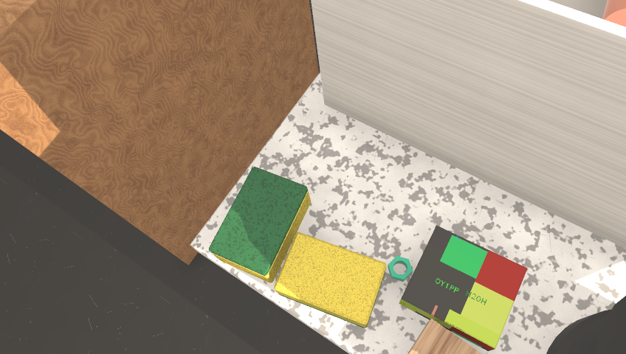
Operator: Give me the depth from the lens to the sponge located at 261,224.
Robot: 424 mm
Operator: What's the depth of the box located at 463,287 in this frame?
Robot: 396 mm
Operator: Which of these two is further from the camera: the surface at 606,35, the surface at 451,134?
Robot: the surface at 451,134
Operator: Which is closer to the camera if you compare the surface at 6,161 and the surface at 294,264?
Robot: the surface at 294,264
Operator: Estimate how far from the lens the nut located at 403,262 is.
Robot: 427 mm
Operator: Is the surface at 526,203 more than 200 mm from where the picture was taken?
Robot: yes
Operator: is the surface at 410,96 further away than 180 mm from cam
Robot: yes
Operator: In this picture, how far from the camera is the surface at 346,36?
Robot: 390 mm
